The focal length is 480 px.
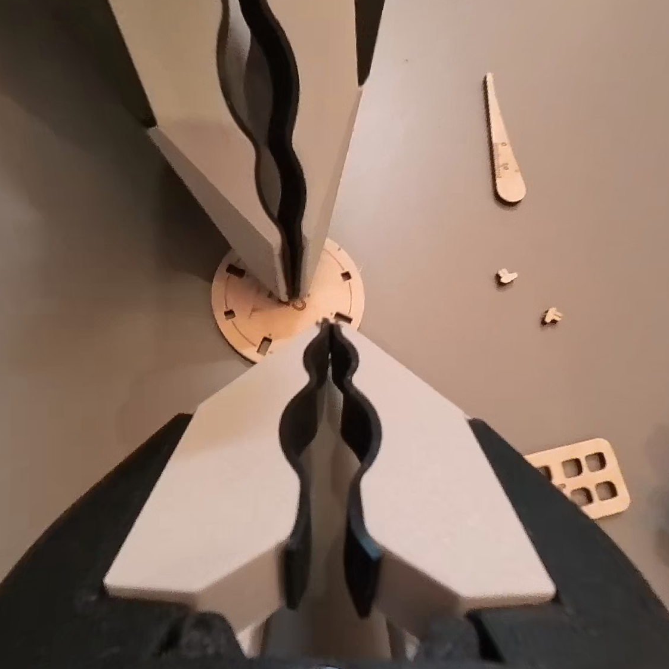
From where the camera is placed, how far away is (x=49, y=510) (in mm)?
141

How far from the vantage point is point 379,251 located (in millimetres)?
181

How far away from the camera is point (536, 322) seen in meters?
0.179

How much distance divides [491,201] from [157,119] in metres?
0.128

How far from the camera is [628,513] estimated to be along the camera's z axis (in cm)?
16.0

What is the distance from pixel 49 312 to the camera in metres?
0.160

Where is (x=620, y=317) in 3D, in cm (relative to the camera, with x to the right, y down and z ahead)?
(10.9, -0.5, 18.4)

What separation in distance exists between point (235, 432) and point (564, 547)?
0.058 m

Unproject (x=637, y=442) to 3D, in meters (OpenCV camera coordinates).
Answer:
(0.109, 0.040, 0.169)

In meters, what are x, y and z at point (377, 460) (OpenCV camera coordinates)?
(0.008, 0.023, 0.084)

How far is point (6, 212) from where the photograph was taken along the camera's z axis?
0.169 meters

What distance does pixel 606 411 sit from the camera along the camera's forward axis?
171 mm

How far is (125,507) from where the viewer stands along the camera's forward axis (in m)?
0.074

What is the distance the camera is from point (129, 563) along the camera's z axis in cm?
6.5
